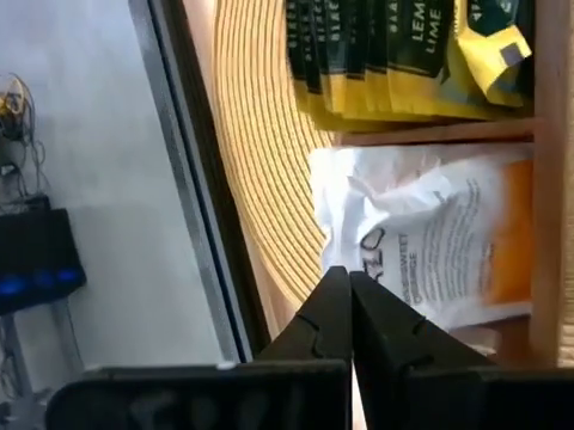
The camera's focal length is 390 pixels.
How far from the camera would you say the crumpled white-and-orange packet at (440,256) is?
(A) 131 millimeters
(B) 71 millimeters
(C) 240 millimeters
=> (A) 131 millimeters
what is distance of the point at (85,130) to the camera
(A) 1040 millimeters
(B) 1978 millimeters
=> (B) 1978 millimeters
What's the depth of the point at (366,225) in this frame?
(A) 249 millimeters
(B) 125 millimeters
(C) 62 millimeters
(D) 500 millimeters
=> (B) 125 millimeters
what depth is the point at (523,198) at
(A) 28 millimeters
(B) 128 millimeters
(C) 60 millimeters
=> (B) 128 millimeters
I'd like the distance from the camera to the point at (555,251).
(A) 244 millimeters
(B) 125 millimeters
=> (B) 125 millimeters
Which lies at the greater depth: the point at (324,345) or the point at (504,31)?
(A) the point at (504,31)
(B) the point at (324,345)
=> (A) the point at (504,31)
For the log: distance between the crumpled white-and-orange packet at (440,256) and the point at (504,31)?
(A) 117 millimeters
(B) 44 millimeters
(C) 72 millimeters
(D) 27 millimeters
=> (C) 72 millimeters
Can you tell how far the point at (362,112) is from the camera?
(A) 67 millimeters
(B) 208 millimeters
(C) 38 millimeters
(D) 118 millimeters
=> (D) 118 millimeters
